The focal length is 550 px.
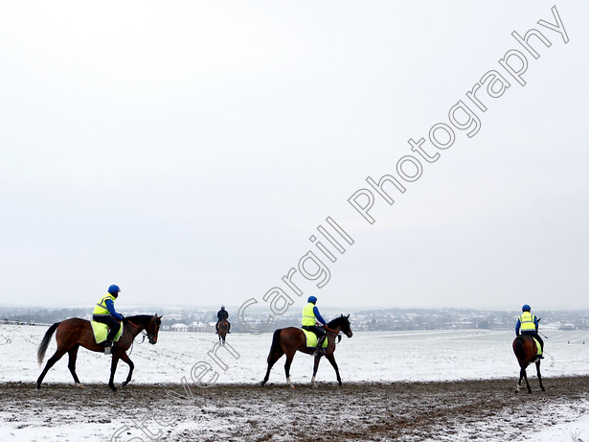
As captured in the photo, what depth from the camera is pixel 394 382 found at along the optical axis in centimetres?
1962

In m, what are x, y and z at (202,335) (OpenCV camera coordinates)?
(-7.12, 8.83, 41.92)

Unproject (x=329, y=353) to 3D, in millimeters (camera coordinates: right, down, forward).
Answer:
(1151, 4381, 18264)

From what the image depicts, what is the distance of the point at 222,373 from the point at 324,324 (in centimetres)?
441

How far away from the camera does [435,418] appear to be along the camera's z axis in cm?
1199

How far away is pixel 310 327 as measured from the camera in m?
17.9

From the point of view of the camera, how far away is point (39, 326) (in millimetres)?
48114

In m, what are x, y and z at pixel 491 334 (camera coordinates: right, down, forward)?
(26.92, 15.56, 77.53)

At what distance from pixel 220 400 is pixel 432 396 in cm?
625

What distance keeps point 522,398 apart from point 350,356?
567 inches

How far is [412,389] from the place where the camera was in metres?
17.4

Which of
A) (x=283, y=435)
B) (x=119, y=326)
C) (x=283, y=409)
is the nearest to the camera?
(x=283, y=435)

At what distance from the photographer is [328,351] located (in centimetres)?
1820

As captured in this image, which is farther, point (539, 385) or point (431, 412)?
point (539, 385)

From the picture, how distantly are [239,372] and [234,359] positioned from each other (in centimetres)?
477

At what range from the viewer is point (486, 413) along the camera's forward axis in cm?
1291

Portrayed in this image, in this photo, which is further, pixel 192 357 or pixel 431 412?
pixel 192 357

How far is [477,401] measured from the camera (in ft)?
49.1

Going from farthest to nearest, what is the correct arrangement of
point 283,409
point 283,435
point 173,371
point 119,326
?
point 173,371 → point 119,326 → point 283,409 → point 283,435

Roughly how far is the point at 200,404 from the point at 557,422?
7.75 meters

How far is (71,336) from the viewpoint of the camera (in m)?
14.4

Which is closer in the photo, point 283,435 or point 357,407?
point 283,435

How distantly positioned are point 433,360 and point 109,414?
2213 cm
